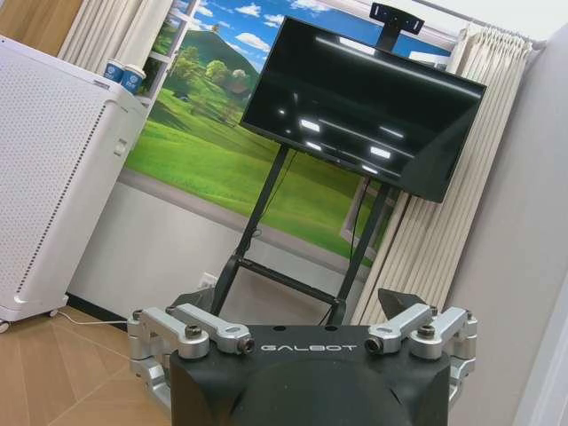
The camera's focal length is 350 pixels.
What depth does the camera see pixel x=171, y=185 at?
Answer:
1805 mm.
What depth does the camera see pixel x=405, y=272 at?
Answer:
1593 mm.
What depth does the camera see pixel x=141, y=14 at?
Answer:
1735 mm.
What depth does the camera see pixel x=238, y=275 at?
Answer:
1758 mm.
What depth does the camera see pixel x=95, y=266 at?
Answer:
1792 mm.
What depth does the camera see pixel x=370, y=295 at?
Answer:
1596 mm.
